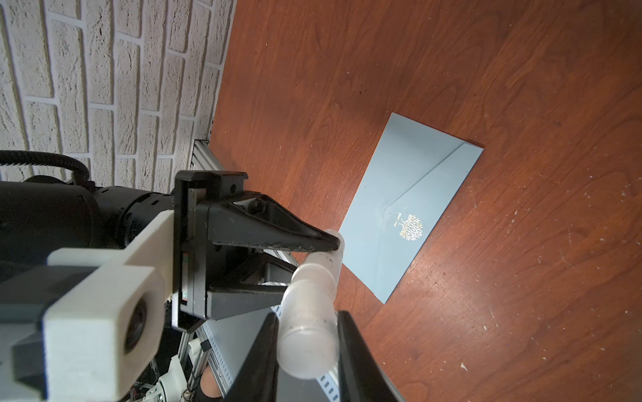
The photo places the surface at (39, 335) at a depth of 6.2 centimeters.
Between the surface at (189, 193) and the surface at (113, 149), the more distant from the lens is the surface at (113, 149).
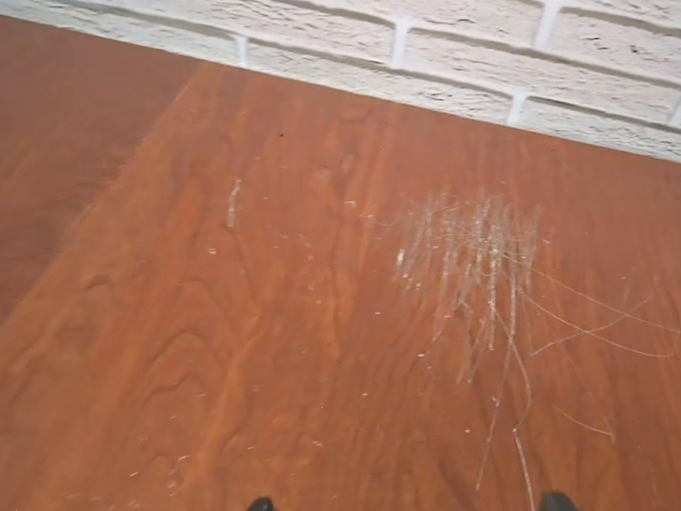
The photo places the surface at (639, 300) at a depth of 35.1 centimeters.
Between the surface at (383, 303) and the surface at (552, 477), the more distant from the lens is the surface at (383, 303).
